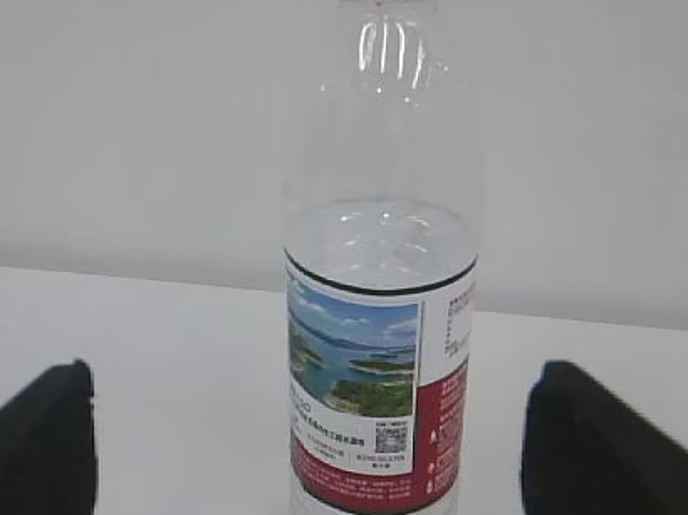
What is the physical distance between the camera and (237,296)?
48.2 centimetres

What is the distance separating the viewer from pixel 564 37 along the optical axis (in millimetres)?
408

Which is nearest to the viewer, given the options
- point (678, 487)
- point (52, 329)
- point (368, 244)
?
point (678, 487)

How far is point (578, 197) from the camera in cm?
45.0

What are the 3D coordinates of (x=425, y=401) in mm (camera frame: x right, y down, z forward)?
(26, 46, 266)

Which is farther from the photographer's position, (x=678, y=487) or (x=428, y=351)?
(x=428, y=351)

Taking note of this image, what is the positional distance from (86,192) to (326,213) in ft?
0.97

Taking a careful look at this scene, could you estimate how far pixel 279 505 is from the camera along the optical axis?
0.34 meters

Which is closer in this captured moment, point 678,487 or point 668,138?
point 678,487

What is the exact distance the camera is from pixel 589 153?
437 mm

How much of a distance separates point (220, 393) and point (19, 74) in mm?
220

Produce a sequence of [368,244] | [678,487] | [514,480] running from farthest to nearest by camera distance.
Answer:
[514,480]
[368,244]
[678,487]

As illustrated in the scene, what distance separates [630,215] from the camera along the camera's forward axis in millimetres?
451

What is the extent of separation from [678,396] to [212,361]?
22.9 centimetres

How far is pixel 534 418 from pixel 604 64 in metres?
0.34

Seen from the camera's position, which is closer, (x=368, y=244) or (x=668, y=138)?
(x=368, y=244)

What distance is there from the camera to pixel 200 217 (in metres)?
0.49

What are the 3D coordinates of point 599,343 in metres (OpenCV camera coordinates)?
(0.135, 0.045, 0.444)

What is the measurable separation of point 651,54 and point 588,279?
0.13 metres

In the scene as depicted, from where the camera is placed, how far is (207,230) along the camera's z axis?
49.5 cm

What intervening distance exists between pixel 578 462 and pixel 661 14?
35.0cm

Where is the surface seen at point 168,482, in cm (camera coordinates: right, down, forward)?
(-7.4, 9.5, 35.0)

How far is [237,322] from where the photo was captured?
0.46 meters
